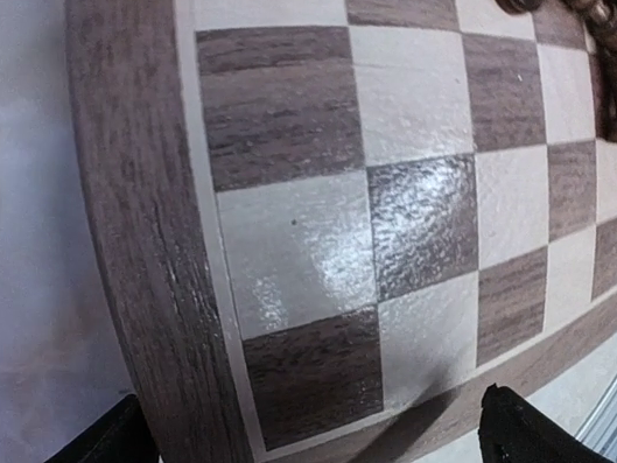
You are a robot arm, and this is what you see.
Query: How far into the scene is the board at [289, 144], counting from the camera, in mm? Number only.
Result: 77
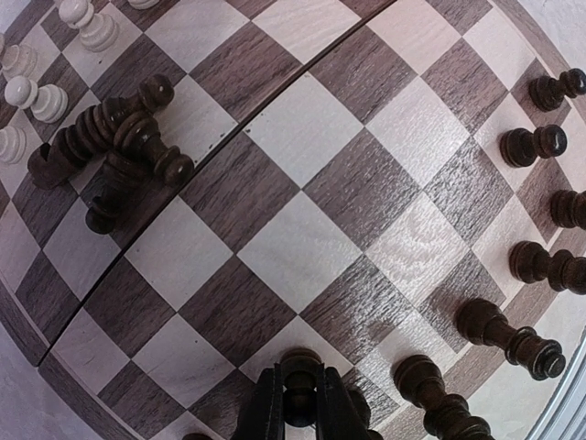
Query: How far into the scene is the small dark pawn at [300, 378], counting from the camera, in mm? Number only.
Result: 92
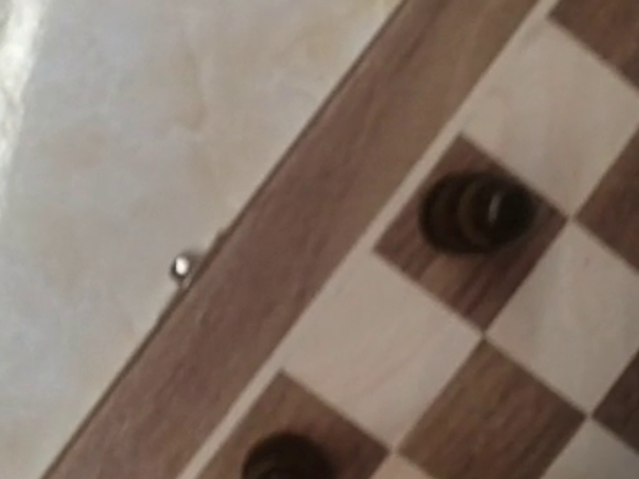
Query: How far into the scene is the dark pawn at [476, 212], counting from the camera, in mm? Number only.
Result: 147
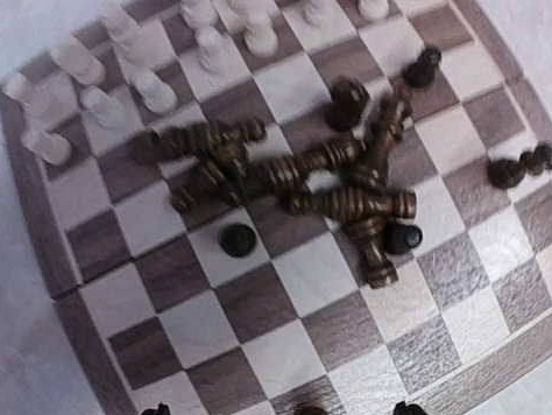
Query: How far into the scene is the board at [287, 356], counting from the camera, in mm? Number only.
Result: 183
